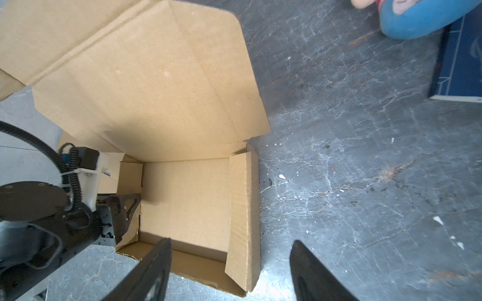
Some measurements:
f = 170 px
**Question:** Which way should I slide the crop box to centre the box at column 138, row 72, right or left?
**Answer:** left

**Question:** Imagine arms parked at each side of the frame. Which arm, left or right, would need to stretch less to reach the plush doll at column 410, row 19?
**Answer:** right

